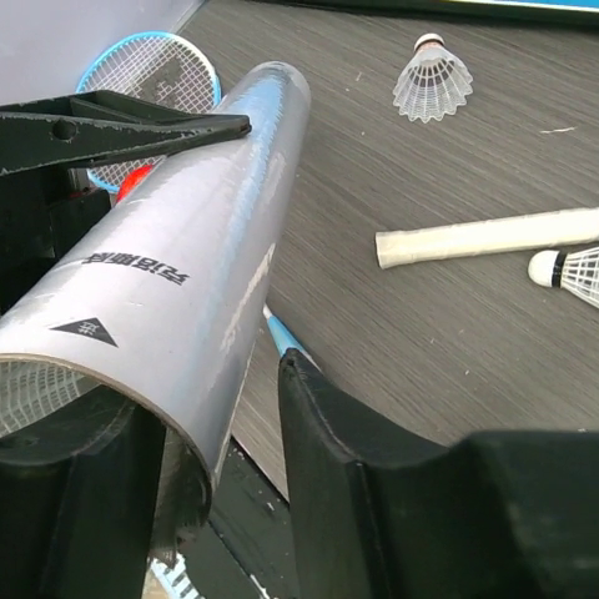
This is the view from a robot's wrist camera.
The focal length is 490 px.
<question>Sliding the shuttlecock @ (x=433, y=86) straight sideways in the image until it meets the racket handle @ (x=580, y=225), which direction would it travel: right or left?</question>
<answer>Right.</answer>
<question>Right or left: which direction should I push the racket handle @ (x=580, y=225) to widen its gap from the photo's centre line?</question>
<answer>Right.</answer>
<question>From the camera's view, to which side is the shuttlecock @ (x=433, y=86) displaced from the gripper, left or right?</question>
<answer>Right.</answer>
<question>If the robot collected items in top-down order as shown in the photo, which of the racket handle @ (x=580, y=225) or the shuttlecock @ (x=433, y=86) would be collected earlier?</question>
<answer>The shuttlecock.</answer>
